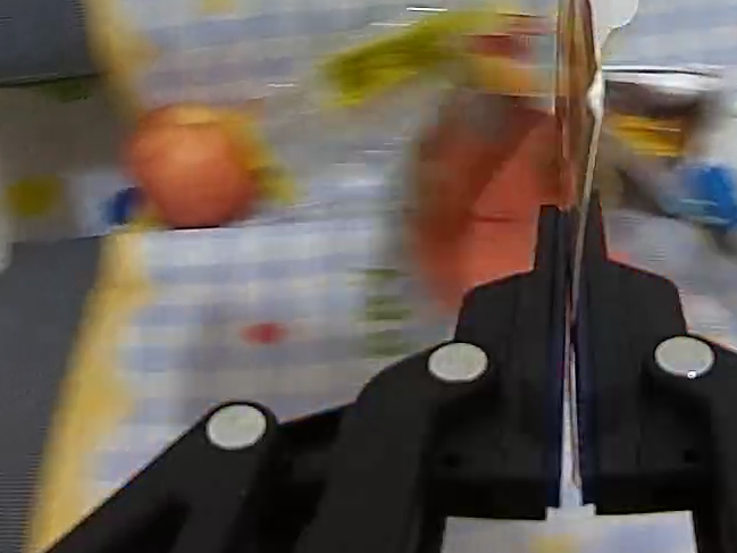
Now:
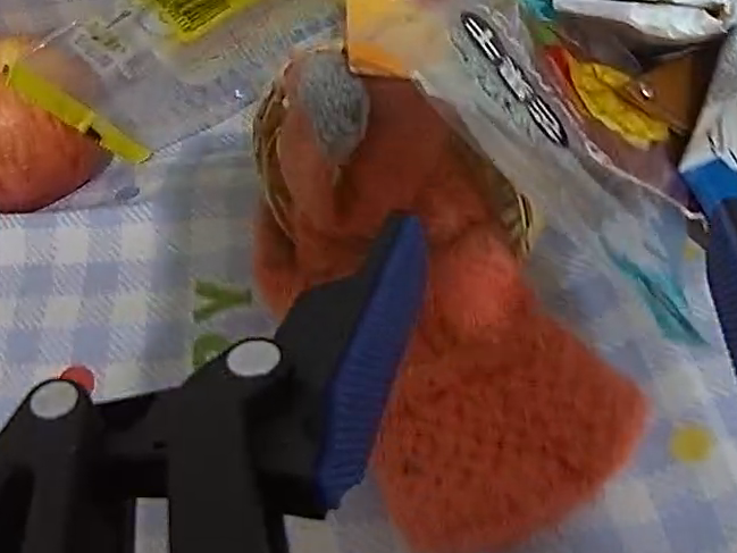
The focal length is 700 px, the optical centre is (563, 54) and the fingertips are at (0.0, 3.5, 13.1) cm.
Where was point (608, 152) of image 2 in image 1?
[642, 174]
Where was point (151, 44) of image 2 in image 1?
[323, 107]
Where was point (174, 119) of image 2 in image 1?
[329, 165]
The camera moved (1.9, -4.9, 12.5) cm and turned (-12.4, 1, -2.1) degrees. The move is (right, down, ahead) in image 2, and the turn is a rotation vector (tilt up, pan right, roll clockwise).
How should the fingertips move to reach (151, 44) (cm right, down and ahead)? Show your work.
In image 1: (323, 107)
Lens distortion: too large to triangulate
Estimated depth ≈ 22.9 cm
Right of the camera ≈ -15.4 cm
Down from the camera ≈ -0.4 cm
From the fingertips = (right, down, depth) - fingertips = (-15.4, -0.4, 22.9) - (0.0, 3.5, 13.1) = (-15.4, -3.9, 9.8) cm
Between the fingers? no
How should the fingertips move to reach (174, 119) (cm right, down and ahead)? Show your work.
In image 1: (329, 165)
Lens distortion: too large to triangulate
Estimated depth ≈ 26.2 cm
Right of the camera ≈ -16.4 cm
Down from the camera ≈ 2.7 cm
From the fingertips = (right, down, depth) - fingertips = (-16.4, 2.7, 26.2) - (0.0, 3.5, 13.1) = (-16.4, -0.8, 13.1) cm
Between the fingers? no
